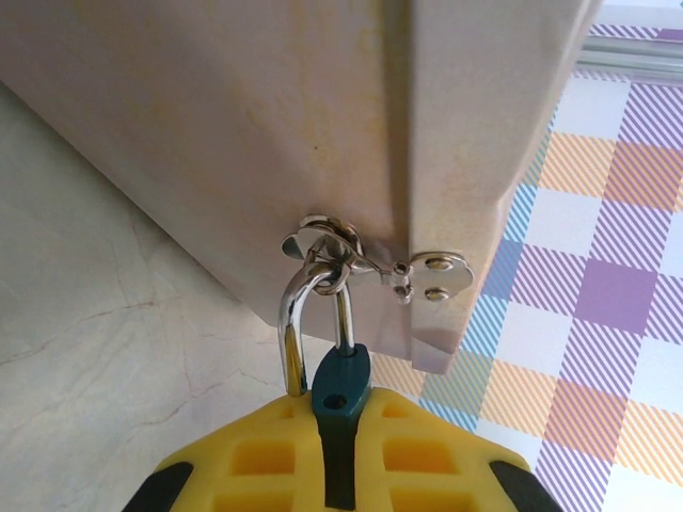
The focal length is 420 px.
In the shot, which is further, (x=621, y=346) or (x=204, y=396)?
(x=621, y=346)

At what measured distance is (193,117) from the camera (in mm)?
72

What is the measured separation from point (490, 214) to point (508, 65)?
2.8cm

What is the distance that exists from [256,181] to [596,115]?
0.689 meters

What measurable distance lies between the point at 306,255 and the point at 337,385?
2.8 centimetres

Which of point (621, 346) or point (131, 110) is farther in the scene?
point (621, 346)

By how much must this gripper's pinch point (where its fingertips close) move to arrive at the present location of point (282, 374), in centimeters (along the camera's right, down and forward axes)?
(-3.4, 3.9, 17.1)

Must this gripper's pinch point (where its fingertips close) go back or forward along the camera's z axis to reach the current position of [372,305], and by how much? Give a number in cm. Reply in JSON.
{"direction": "forward", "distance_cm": 3.9}

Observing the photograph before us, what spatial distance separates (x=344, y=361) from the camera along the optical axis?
3.66 inches

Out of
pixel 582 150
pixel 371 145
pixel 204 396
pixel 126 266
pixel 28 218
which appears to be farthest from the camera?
pixel 582 150

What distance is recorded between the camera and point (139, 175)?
0.323 ft

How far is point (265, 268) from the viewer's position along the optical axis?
127 mm

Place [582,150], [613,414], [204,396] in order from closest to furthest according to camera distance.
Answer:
[204,396] → [613,414] → [582,150]

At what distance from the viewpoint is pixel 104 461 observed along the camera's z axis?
5.20 inches

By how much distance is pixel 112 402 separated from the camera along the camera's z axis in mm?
129

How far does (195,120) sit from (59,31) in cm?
2.3

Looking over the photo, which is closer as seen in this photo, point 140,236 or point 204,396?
point 140,236

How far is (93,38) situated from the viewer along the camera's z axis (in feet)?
0.207

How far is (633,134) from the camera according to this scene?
1.951 feet

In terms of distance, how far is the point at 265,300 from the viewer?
0.161m

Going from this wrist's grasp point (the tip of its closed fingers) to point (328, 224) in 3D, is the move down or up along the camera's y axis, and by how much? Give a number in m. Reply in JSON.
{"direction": "up", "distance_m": 0.042}

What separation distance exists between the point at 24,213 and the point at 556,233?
648mm

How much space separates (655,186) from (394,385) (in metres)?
0.469

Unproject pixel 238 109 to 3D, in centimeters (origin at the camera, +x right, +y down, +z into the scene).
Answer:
(-1.6, -2.4, 6.7)

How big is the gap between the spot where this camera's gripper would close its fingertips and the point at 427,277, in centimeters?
3.6

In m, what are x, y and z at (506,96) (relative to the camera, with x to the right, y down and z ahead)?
(0.020, -0.019, 0.049)

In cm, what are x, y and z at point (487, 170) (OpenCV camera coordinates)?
(2.2, -1.3, 6.0)
